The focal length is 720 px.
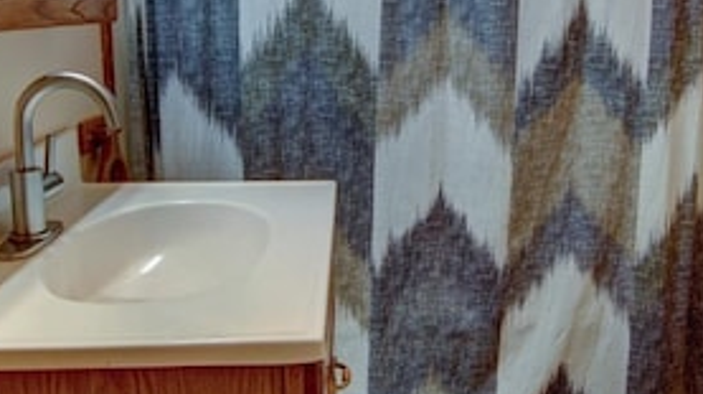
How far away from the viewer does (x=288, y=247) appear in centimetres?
115

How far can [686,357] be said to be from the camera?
1868mm

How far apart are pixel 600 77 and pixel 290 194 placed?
31.0 inches

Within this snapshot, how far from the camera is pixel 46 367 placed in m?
0.85

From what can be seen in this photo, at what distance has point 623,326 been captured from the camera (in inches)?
71.6

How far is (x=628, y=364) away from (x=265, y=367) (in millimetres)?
1288

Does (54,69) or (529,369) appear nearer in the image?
(54,69)

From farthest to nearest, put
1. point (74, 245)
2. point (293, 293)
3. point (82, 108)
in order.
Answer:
point (82, 108), point (74, 245), point (293, 293)

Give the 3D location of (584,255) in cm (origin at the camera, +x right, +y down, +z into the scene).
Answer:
(58, 14, 177)

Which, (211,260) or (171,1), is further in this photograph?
(171,1)

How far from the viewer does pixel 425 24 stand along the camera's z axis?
1.62m

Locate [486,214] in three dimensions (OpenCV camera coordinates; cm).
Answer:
(33, 4, 173)

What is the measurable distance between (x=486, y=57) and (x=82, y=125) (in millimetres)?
903

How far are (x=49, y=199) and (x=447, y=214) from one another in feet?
2.84

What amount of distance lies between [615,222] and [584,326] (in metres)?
0.28

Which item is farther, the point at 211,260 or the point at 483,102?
the point at 483,102

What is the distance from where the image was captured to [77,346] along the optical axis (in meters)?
0.84

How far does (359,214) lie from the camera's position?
1740 mm

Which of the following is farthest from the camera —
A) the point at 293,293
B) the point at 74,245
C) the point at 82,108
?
the point at 82,108

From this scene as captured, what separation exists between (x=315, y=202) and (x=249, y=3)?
20.1 inches

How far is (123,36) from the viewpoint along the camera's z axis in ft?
5.57

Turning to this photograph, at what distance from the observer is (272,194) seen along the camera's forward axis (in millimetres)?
1451

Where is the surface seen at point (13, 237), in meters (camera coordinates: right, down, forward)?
(-0.51, 0.06, 1.17)
